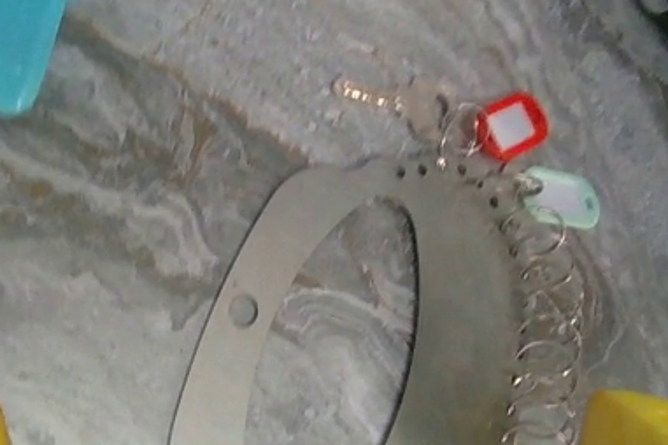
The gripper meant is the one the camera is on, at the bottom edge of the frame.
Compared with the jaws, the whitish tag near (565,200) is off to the right.
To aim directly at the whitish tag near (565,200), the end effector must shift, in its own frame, down.
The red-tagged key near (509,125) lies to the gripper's right.
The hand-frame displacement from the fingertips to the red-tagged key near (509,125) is 8.5 cm to the right, 2.6 cm down and 18.1 cm forward.
